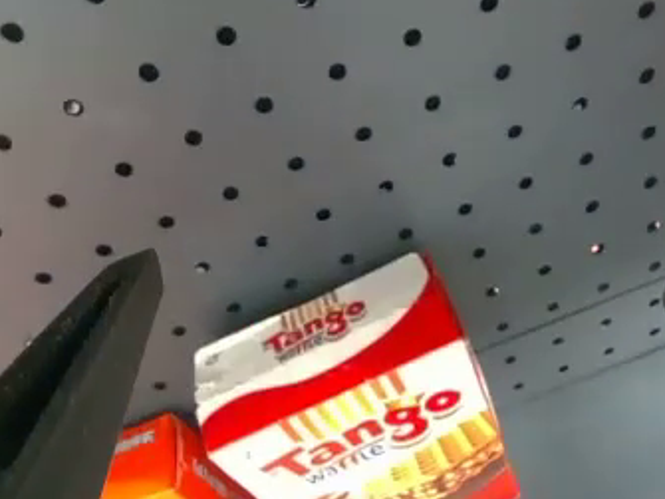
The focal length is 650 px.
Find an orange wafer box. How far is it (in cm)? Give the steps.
Position in the image: (346, 408)
Opposite edges: (234, 476), (477, 369)
Apparent span = sqrt((477 - 234)**2 + (476 - 369)**2) = 266 px
Actual span ~ 9.7 cm
Distance from the camera = focal length * actual span / apparent span = 650 * 9.7 / 266 = 23.7 cm
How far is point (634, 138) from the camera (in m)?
0.245
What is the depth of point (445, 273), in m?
0.273
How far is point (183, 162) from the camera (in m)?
0.208
